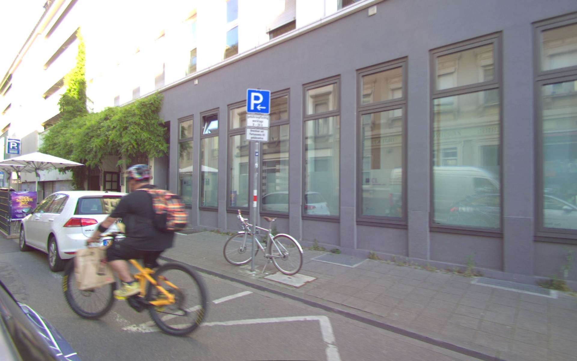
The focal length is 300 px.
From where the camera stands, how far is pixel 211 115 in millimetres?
10389

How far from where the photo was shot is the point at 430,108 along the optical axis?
211 inches

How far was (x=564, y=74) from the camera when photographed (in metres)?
4.26

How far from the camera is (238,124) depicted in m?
9.48

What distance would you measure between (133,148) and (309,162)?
25.3 feet

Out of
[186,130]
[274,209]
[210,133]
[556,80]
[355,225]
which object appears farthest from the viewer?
[186,130]

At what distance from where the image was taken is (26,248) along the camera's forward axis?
699 cm

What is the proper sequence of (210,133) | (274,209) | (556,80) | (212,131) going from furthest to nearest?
(274,209) > (212,131) > (210,133) > (556,80)

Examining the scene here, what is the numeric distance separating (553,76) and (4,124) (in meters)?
54.4

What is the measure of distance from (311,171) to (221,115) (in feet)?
11.9

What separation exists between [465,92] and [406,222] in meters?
2.38

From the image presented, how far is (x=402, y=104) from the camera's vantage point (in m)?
5.72

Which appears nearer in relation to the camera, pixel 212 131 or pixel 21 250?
pixel 21 250

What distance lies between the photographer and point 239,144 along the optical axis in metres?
9.54

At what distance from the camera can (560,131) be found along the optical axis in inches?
181

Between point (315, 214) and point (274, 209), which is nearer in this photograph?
point (315, 214)

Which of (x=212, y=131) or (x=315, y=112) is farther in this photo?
(x=212, y=131)

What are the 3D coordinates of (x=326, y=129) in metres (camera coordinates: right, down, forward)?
(1.09, -1.24, 7.59)

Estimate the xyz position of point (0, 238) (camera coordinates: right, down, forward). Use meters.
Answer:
(-8.59, 1.74, 9.08)

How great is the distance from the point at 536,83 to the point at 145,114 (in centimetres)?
1168

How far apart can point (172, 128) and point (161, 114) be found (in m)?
1.07

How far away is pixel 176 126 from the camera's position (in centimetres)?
1104

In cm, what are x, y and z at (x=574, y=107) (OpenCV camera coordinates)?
(435, -105, 448)
